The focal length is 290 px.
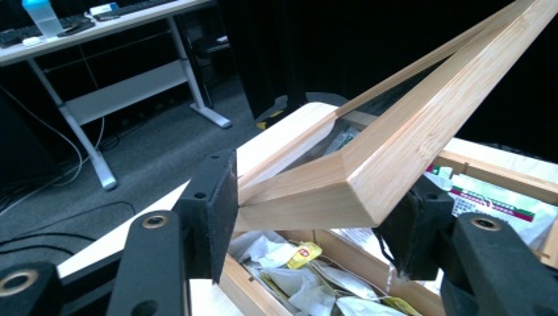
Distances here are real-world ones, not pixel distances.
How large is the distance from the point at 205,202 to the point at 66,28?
1.55 meters

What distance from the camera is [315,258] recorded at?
24.0cm

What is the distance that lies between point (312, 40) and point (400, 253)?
1453 millimetres

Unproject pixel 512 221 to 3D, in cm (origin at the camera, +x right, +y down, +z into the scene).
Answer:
(17.9, 4.9, 21.8)

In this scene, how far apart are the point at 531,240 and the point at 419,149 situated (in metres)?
0.20

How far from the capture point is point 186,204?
76 mm

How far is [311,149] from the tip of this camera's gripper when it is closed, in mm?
214

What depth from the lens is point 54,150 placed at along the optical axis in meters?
1.61

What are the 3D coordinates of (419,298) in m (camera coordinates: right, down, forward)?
(0.092, 0.092, 0.186)

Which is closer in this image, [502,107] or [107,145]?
[502,107]

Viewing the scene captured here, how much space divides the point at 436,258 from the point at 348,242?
0.474 ft

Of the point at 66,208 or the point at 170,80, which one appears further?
the point at 170,80

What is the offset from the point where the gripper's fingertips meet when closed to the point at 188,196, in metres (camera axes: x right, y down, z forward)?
(-0.034, 0.003, -0.036)

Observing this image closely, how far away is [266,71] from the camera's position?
150.0cm

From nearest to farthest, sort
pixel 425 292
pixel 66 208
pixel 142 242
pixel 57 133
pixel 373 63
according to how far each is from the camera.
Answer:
pixel 142 242, pixel 425 292, pixel 373 63, pixel 66 208, pixel 57 133

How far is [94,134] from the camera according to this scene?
174.7 centimetres

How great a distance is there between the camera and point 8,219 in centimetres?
141.0

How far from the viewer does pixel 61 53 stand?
4.661 feet

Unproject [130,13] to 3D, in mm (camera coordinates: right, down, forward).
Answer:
(-701, -683, 1341)

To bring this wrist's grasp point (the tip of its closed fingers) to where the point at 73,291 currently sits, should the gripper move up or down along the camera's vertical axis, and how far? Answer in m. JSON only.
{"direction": "down", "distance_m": 0.023}

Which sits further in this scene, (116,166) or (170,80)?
(170,80)

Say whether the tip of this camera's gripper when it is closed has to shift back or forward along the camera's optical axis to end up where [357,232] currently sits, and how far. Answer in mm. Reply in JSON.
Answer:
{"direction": "forward", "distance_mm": 132}

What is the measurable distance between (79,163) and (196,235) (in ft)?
6.53

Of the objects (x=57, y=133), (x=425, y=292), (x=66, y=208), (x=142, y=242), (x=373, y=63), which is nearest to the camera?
(x=142, y=242)

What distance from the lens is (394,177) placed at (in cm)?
7.5

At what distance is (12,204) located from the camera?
1.50 m

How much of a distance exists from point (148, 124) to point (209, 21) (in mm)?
850
